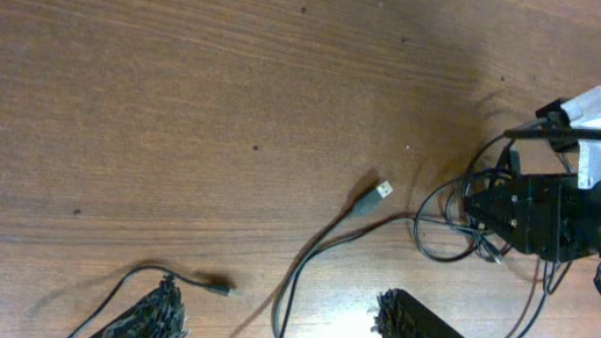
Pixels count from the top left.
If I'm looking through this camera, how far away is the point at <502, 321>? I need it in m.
0.424 m
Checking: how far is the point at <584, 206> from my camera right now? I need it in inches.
10.8 in
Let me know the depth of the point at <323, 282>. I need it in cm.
35.0 cm
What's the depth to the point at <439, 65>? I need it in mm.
378 mm
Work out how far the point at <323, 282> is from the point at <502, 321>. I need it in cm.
22.8 cm
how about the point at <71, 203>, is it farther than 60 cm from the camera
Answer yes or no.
No
